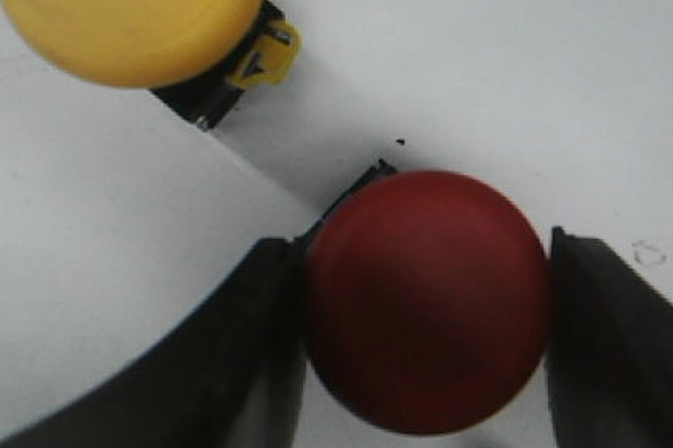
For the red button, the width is 36mm.
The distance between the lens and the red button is 111mm.
